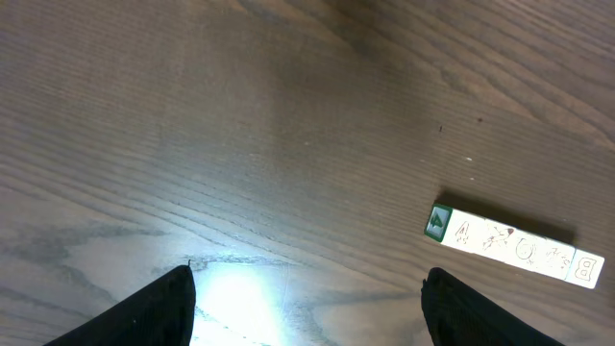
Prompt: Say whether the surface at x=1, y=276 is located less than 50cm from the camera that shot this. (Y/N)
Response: Y

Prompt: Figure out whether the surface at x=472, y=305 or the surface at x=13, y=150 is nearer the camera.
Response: the surface at x=472, y=305

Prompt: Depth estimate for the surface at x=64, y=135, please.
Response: 22.4cm

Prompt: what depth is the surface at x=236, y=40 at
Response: 23.8cm

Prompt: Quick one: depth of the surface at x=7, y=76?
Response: 21.6cm

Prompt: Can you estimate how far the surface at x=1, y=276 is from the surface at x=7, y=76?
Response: 14.3cm

